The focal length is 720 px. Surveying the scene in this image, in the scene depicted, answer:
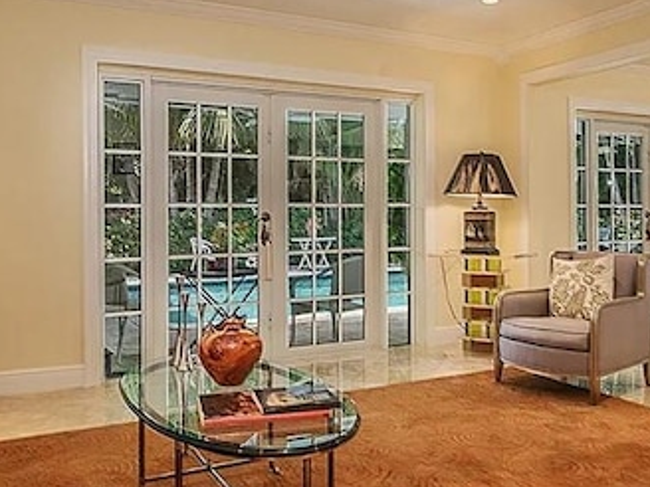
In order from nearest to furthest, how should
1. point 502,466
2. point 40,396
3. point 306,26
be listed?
point 502,466 → point 40,396 → point 306,26

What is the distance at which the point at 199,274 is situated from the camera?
502cm

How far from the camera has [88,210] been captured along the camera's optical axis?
457 centimetres

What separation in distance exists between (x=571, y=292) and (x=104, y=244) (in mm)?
2978

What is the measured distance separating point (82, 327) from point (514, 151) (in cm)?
358

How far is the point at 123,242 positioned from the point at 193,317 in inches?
28.2

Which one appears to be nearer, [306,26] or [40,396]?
[40,396]

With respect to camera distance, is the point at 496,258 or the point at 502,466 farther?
the point at 496,258

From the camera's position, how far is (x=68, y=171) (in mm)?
4522

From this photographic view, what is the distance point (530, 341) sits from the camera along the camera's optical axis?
434cm

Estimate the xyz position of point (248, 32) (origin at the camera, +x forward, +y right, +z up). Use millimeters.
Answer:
(5010, -528, 1470)

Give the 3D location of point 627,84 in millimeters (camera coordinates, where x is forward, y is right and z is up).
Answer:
(6670, 2838, 1498)

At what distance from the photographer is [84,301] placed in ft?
15.1

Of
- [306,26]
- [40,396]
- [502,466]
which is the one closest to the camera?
[502,466]

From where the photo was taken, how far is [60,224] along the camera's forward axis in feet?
14.9

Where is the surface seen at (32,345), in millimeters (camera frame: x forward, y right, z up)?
(4493, -1779, -619)

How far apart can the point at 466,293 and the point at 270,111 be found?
206 cm

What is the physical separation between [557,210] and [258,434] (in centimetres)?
461

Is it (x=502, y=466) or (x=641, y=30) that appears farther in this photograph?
(x=641, y=30)

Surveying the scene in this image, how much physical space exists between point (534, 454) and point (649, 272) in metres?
1.75

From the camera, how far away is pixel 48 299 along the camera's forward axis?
178 inches

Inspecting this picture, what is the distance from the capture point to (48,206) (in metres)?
4.49

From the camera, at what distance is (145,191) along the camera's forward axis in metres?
4.82
